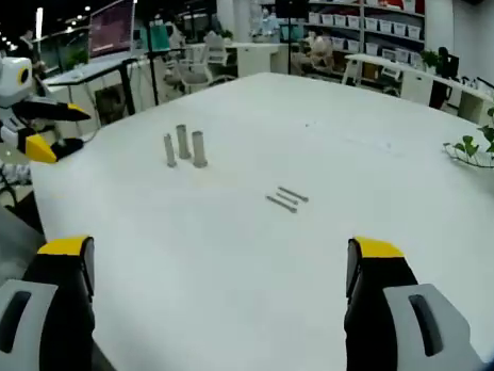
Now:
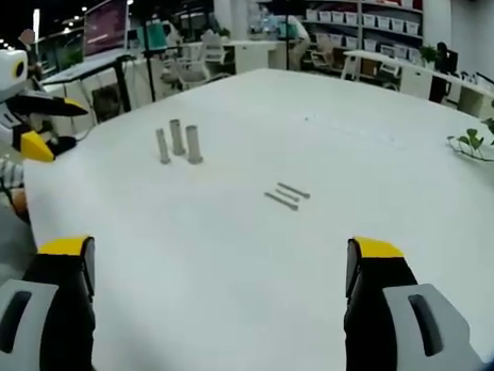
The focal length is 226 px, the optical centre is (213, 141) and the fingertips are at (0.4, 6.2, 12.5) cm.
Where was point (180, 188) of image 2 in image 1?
[184, 191]
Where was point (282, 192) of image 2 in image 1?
[282, 195]
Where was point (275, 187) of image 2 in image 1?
[276, 190]
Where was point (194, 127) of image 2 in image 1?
[200, 133]
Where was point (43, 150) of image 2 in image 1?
[46, 153]
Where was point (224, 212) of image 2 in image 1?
[227, 214]
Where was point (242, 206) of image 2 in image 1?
[245, 208]
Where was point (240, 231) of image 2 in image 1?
[243, 232]
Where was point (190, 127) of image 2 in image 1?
[195, 132]
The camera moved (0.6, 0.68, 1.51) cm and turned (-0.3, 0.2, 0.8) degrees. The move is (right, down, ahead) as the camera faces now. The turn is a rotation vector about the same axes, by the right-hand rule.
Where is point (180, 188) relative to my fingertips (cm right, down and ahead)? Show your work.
Same point in image 1: (184, 191)
Lens distortion: small
Without the rotation = (184, 191) rotated by (0.3, -0.2, -0.8) degrees = (184, 190)
Shift in x = 184 - 180 = 4 px, too small to triangulate
Depth ≈ 33.1 cm
Right of the camera ≈ -5.0 cm
Down from the camera ≈ 7.0 cm
Offset = (right, down, depth) - fingertips = (-5.0, 7.0, 33.1) - (0.4, 6.2, 12.5) = (-5.4, 0.8, 20.6) cm
Is that point where the fingertips would close? no
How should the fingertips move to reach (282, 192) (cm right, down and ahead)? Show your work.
Same point in image 1: (282, 195)
Lens distortion: small
Without the rotation = (282, 195) rotated by (0.3, -0.2, -0.8) degrees = (282, 193)
Shift in y = 193 - 192 = 1 px, too small to triangulate
Depth ≈ 30.2 cm
Right of the camera ≈ 9.6 cm
Down from the camera ≈ 7.1 cm
Offset = (right, down, depth) - fingertips = (9.6, 7.1, 30.2) - (0.4, 6.2, 12.5) = (9.2, 0.9, 17.7) cm
Is that point where the fingertips would close? no
